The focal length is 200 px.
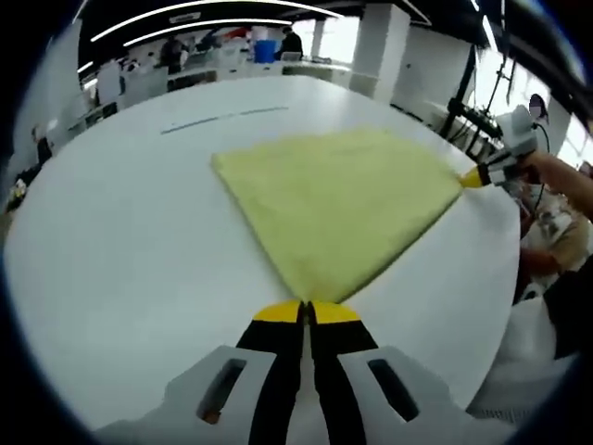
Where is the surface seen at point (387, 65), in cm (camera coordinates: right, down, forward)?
(176.1, -323.5, 294.9)

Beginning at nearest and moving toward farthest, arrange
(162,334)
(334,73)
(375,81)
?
(162,334)
(334,73)
(375,81)

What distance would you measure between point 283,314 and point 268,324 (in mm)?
12

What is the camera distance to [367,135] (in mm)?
333

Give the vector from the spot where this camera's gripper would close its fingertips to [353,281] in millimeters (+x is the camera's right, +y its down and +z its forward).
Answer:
(39, -3, 14)

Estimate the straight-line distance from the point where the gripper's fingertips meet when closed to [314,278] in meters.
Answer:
0.017

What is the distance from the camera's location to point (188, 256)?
0.138 meters

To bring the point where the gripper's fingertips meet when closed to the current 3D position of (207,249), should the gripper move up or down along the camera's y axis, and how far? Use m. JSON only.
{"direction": "up", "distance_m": 0.025}

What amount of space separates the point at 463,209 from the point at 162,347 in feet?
1.264

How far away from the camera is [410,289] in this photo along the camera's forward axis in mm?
139

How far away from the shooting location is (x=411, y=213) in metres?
0.203

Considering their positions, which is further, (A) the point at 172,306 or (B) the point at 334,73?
(B) the point at 334,73

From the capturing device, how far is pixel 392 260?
0.518 feet

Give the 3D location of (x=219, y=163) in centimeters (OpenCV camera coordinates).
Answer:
(-10.8, -6.9, 22.5)

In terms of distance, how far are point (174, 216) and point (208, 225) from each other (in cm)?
4.2

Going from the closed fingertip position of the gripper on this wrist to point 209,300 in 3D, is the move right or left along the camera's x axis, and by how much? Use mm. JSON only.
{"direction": "left", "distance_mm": 64}

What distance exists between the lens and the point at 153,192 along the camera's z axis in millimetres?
180

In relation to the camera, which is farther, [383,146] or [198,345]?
[383,146]

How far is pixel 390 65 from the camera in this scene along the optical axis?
2.969 metres

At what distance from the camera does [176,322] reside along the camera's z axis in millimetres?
101

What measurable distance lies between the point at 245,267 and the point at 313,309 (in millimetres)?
64

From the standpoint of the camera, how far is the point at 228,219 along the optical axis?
16.9 cm

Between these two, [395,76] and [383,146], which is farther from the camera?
[395,76]

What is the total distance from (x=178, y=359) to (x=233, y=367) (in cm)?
7.5

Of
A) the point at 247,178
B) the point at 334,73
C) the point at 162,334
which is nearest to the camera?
the point at 162,334

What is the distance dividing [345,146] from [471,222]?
0.227 metres

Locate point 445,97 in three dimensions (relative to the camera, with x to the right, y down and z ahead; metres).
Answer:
(3.168, -2.711, 2.945)
